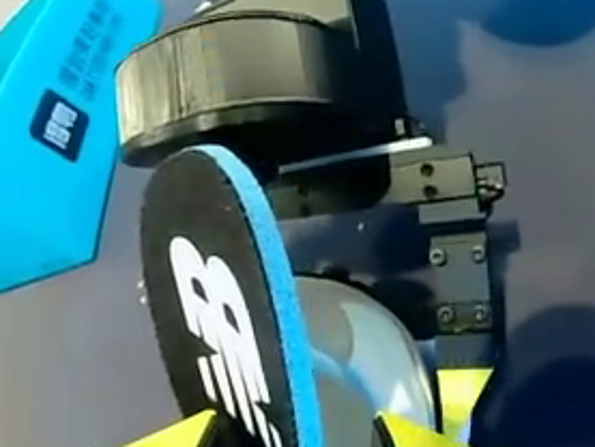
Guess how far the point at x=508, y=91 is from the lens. 235 mm
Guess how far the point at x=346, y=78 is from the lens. 115 mm
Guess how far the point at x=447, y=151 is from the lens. 136 mm
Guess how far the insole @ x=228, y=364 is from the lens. 100 mm
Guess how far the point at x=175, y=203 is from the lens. 104 mm
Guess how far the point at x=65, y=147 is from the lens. 362 mm
